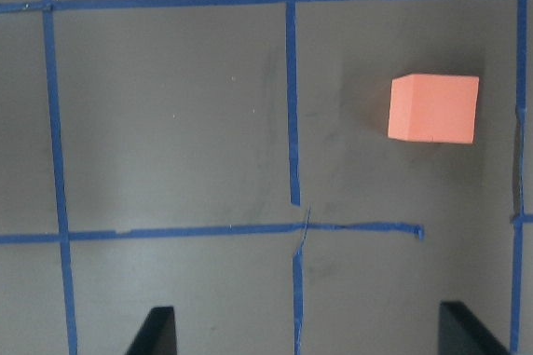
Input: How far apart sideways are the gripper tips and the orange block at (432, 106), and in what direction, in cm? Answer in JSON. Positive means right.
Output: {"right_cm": 12.9}
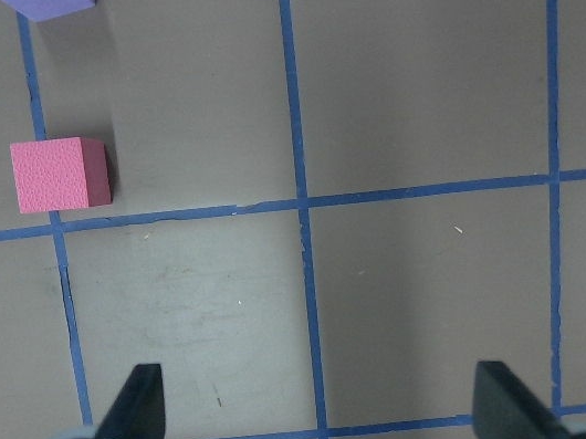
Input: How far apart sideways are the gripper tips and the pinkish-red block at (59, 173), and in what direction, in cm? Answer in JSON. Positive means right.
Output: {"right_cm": -20.4}
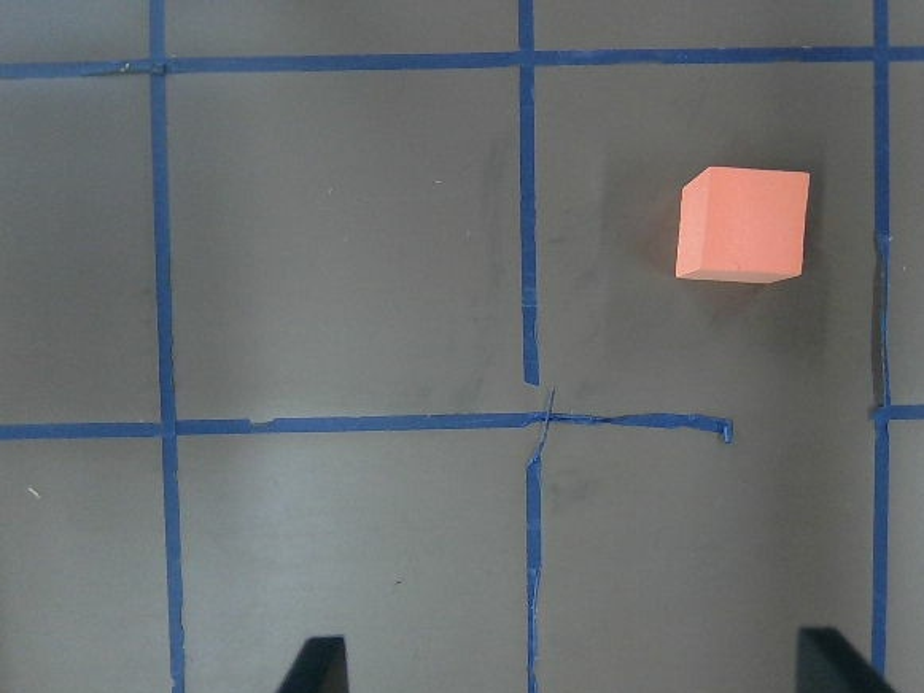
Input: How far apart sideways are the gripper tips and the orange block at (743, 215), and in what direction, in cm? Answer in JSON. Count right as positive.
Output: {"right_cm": 12.0}
